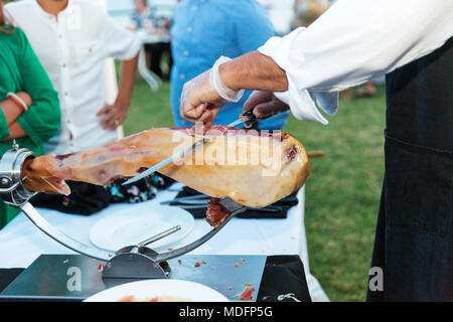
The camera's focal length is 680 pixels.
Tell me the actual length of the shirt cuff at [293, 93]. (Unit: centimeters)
Approximately 18 centimetres
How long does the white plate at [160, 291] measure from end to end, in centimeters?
Approximately 24 centimetres
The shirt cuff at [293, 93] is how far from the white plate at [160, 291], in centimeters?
Approximately 43 centimetres
